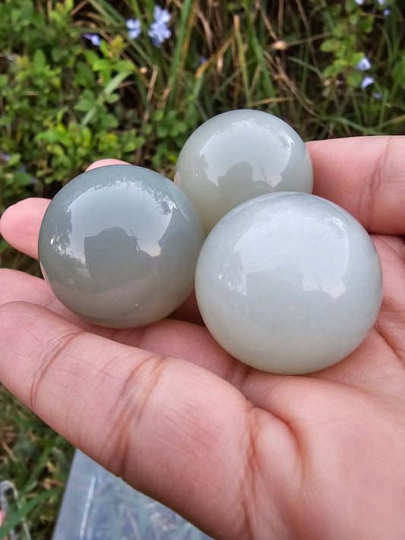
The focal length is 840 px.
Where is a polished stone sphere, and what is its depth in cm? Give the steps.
Position in the image: (288, 282)
Edges: (197, 264), (381, 301)
Size in pixels = sqrt((381 - 197)^2 + (301 - 264)^2) = 188 px
Actual size ≈ 4.0 cm
Depth = focal length * actual size / size in pixels = 840 * 4.0 / 188 = 17.9 cm
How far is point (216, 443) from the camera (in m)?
0.17
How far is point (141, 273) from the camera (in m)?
0.19
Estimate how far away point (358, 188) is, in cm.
22.0
